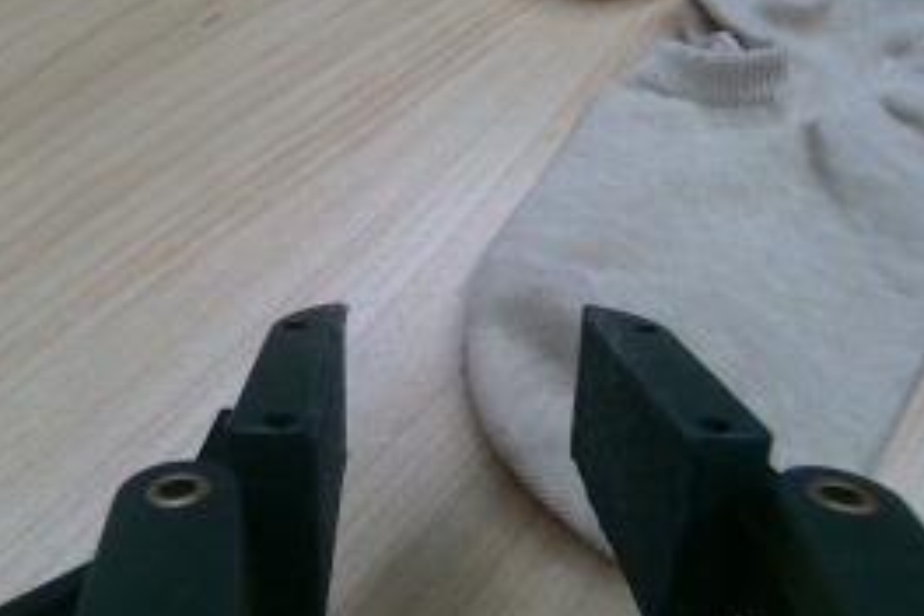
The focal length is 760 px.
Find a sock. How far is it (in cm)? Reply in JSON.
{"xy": [761, 204], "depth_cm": 16.8}
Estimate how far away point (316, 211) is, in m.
0.169
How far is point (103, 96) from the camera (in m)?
0.189
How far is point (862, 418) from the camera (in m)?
0.140
